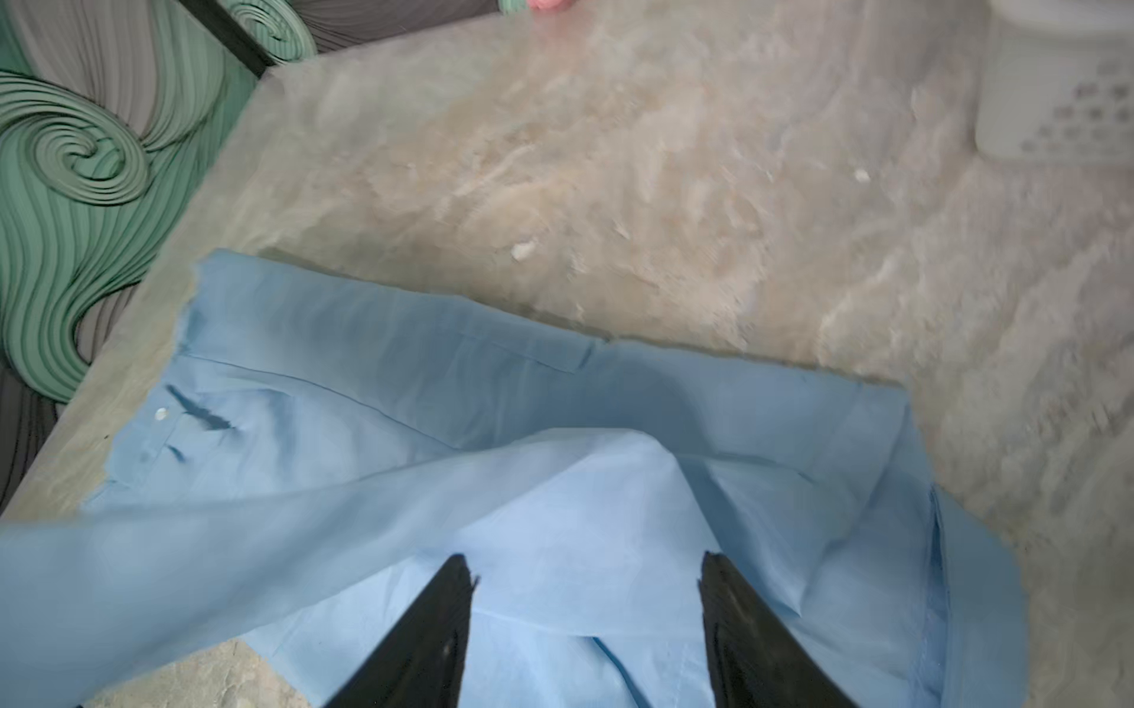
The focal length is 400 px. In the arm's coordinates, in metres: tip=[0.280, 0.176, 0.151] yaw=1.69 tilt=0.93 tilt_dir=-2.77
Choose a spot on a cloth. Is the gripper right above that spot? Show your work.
Cloth: at (364, 429)
Going straight down, the gripper lands at: (659, 553)
Error right in the image ≈ -0.209 m
Error up in the image ≈ 0.078 m
Image right, in the arm's axes = (cos(yaw), sin(yaw)) = (cos(1.69), sin(1.69)) = (-0.119, 0.993)
Image up, in the arm's axes = (-sin(yaw), cos(yaw)) = (-0.993, -0.119)
Move = error right × image right + error up × image up = -0.209 × (-0.119, 0.993) + 0.078 × (-0.993, -0.119) = (-0.053, -0.217) m
New position = tip + move = (0.280, 0.176) + (-0.053, -0.217) = (0.227, -0.041) m
Length of the move = √((-0.053)² + (-0.217)²) = 0.223 m
Lined up (within 0.02 m)? 0.223 ≥ 0.02, so no
